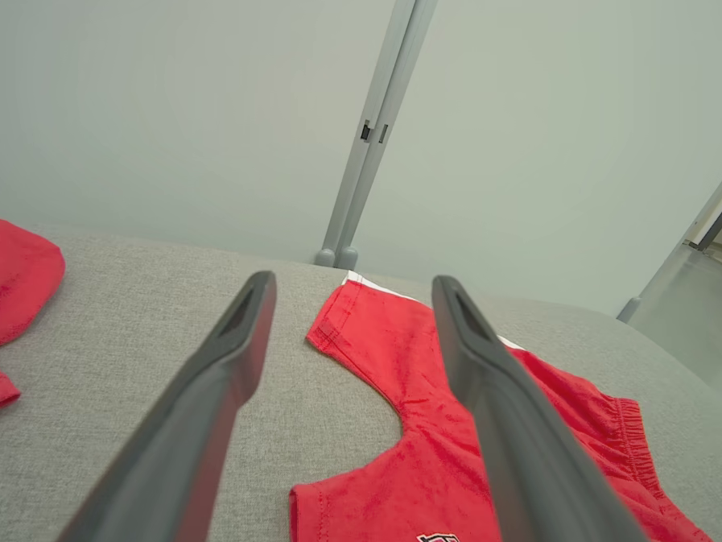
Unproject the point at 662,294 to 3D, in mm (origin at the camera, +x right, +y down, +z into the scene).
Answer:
(1646, 127, 2174)

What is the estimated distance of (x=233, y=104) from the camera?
1.921ft

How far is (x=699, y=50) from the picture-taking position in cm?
77.4

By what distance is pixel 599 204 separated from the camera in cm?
91.7

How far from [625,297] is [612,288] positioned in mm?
76

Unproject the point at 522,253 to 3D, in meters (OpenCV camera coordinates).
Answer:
(0.379, -0.042, 0.934)

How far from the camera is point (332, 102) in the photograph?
62.5 centimetres

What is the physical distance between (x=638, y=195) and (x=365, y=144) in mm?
697

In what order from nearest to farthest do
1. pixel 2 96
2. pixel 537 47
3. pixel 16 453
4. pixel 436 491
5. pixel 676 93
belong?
pixel 16 453
pixel 436 491
pixel 2 96
pixel 537 47
pixel 676 93

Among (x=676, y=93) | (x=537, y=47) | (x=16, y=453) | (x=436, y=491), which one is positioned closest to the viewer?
(x=16, y=453)

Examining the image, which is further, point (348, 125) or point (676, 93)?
point (676, 93)

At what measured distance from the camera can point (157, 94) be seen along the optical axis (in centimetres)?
55.1

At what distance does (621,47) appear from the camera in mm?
727

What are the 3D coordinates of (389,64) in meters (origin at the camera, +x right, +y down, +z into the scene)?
(0.047, -0.333, 0.625)

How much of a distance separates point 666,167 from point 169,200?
1.071 metres

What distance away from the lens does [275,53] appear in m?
0.566

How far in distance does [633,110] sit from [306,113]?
680 mm

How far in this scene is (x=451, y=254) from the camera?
879 mm

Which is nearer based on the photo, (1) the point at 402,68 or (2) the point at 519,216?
(1) the point at 402,68

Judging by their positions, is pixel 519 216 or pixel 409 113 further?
pixel 519 216

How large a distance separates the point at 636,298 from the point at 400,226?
79.4 cm

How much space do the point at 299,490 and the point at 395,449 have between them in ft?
0.226

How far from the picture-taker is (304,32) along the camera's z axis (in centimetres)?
56.2
